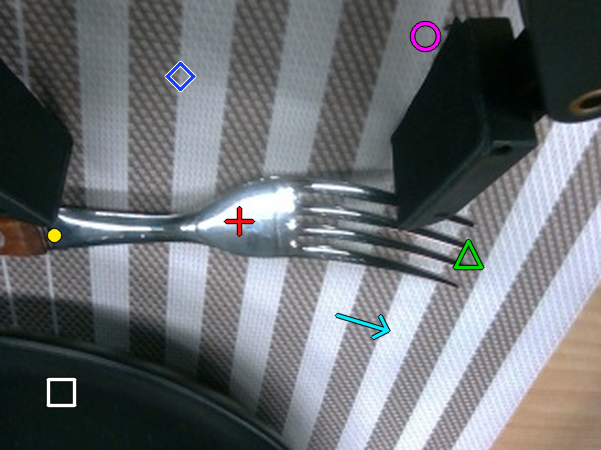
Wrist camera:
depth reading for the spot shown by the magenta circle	9.3 cm.
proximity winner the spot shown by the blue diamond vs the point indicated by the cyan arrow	The spot shown by the blue diamond.
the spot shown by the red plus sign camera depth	10.7 cm.
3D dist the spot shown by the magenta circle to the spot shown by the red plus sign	6.2 cm.
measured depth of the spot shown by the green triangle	12.1 cm.
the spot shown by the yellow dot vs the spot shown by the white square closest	The spot shown by the yellow dot.
